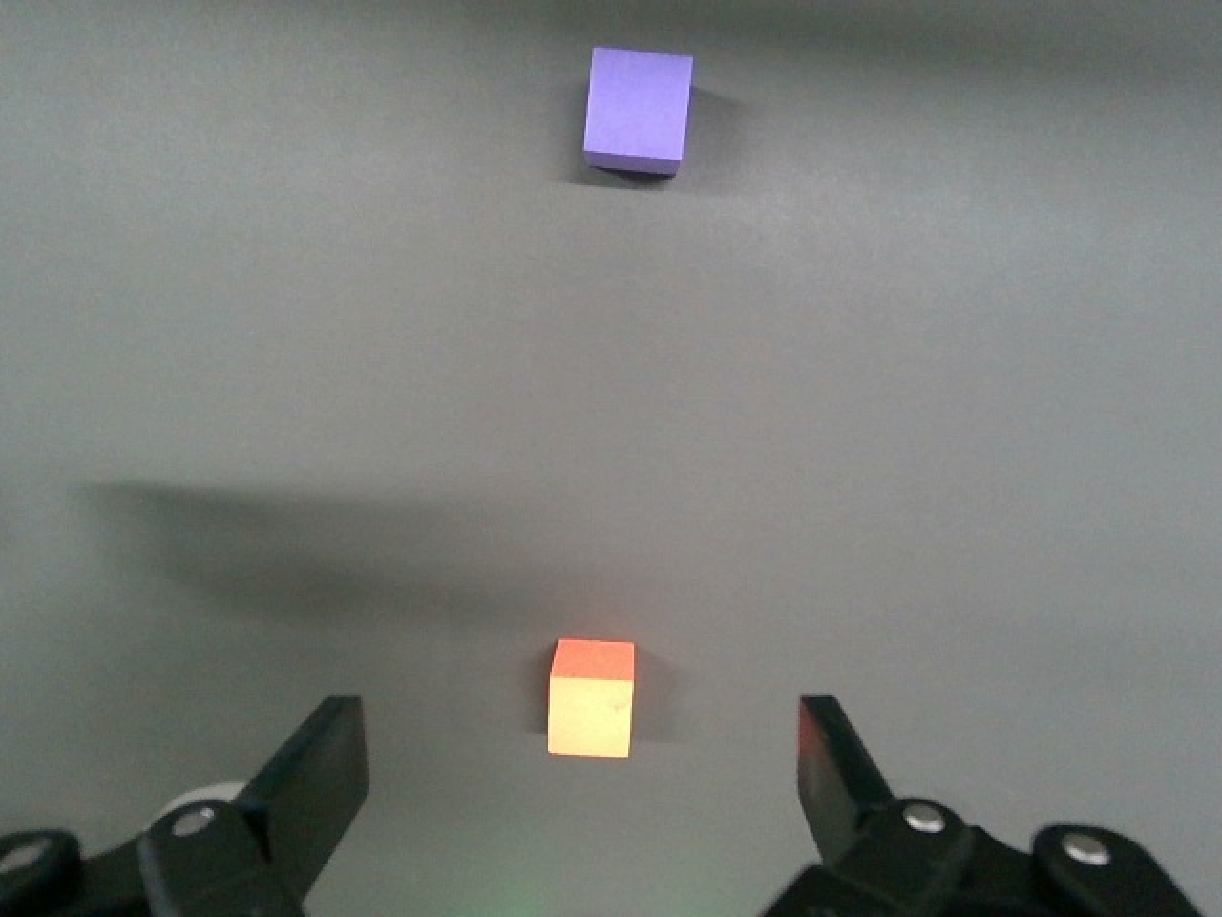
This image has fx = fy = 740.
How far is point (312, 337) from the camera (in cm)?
54.0
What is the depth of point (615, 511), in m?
0.56
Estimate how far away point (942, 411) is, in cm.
54.0
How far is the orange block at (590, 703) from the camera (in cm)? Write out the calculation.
Physical span ≈ 8.3 cm
Opposite edges: (587, 755), (594, 641)
Apparent span = √((594 − 587)² + (755 − 641)²) = 114 px
Depth = focal length × physical span / apparent span = 740 × 8.3 / 114 = 53.9 cm
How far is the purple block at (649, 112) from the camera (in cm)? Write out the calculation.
Physical span ≈ 6.0 cm
Opposite edges: (589, 106), (686, 116)
Apparent span = √((686 − 589)² + (116 − 106)²) = 98 px
Depth = focal length × physical span / apparent span = 740 × 6.0 / 98 = 45.3 cm
